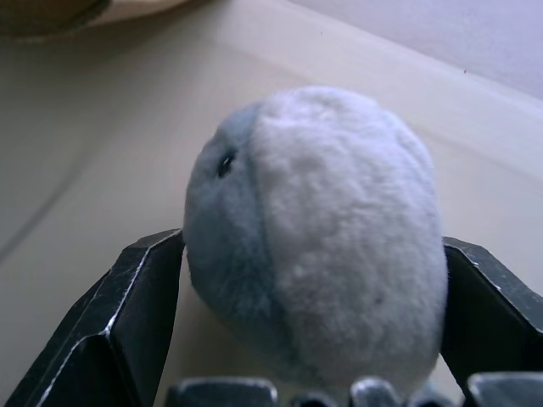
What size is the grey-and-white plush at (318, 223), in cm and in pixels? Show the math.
Actual size ≈ 6.6 cm
Edge pixels: (302, 382), (332, 88)
Apparent size = √((332 − 302)² + (382 − 88)²) = 296 px
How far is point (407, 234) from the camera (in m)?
0.066
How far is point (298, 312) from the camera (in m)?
0.064
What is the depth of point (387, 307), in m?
0.064
